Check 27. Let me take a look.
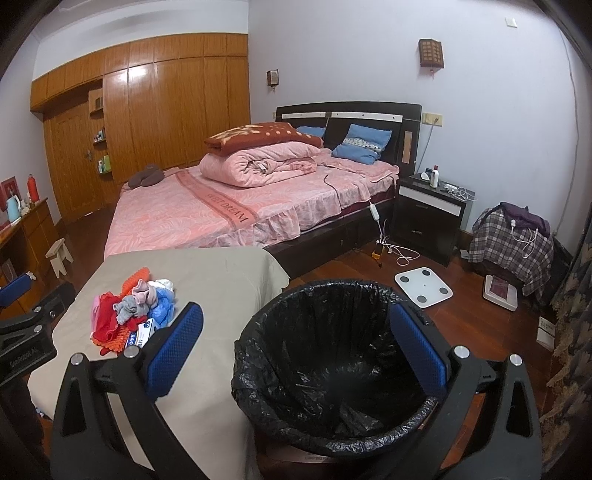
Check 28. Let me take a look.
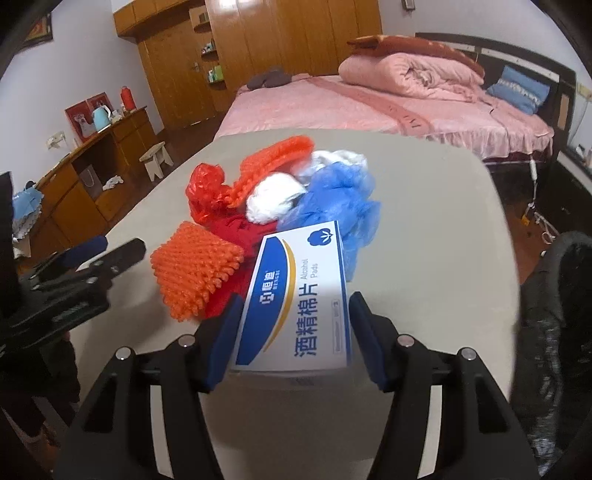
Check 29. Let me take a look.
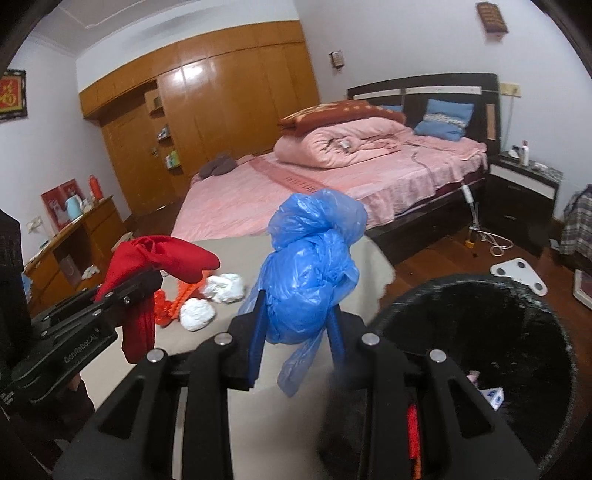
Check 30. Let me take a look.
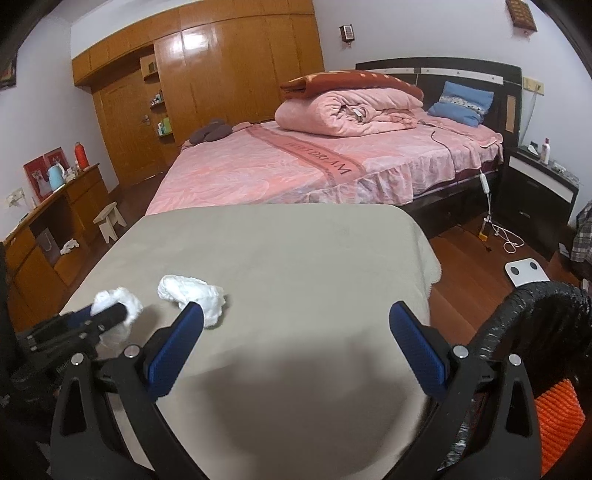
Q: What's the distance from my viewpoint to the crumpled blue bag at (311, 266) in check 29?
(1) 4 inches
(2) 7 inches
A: (1) 4 inches
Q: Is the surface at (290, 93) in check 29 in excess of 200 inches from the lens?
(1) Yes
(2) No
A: (2) No
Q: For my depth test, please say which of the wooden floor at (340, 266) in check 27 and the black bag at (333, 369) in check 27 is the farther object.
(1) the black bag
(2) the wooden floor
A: (2) the wooden floor
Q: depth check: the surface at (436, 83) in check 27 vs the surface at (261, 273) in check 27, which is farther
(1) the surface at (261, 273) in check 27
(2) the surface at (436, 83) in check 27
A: (2) the surface at (436, 83) in check 27
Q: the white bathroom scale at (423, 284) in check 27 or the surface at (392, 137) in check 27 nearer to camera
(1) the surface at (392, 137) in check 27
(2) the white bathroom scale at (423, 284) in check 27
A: (2) the white bathroom scale at (423, 284) in check 27
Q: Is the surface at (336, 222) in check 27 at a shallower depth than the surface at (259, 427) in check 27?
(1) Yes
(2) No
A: (2) No
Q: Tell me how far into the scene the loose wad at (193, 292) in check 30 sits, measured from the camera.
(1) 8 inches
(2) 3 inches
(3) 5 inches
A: (1) 8 inches
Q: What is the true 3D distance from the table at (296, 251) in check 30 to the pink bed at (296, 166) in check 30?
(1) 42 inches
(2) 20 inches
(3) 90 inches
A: (2) 20 inches
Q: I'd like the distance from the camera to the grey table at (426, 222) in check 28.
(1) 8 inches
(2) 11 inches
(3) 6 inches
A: (1) 8 inches
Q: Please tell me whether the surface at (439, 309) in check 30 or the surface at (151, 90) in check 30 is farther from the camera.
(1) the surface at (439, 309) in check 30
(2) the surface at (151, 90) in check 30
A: (2) the surface at (151, 90) in check 30
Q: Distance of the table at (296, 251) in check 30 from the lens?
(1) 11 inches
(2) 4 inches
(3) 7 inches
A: (1) 11 inches
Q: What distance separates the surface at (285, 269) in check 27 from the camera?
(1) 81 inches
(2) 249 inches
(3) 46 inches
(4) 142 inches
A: (3) 46 inches
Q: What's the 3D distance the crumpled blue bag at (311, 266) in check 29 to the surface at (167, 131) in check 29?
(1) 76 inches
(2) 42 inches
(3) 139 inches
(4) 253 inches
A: (3) 139 inches
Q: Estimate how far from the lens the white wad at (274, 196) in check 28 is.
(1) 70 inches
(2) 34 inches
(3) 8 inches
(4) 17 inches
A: (3) 8 inches
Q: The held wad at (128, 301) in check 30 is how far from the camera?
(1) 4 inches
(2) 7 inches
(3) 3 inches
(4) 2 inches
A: (2) 7 inches
